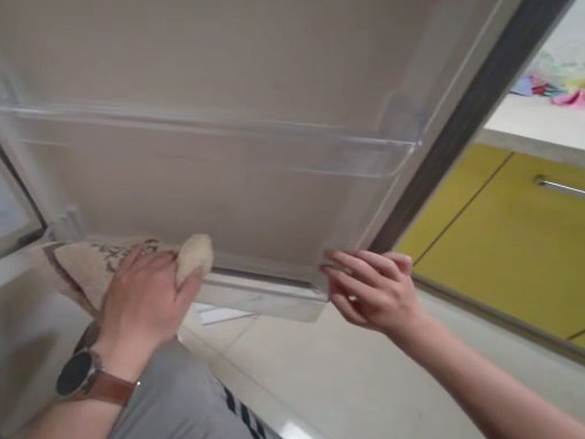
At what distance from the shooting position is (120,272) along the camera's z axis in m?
0.387

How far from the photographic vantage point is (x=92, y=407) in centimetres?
30.5

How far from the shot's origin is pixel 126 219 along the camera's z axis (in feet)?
1.571

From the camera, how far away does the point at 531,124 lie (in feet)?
2.884

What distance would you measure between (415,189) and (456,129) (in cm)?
9.0

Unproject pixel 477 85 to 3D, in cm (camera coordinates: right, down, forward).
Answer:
(13.4, -13.3, 27.9)

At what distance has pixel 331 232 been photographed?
1.553 feet

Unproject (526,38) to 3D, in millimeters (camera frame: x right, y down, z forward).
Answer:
(151, -158, 246)

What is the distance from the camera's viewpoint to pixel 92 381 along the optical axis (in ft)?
1.009

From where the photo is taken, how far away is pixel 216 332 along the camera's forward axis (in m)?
1.170

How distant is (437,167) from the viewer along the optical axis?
0.353 metres

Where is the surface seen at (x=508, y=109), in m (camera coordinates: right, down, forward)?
(0.513, -0.365, 0.954)

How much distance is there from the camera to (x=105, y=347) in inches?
13.43
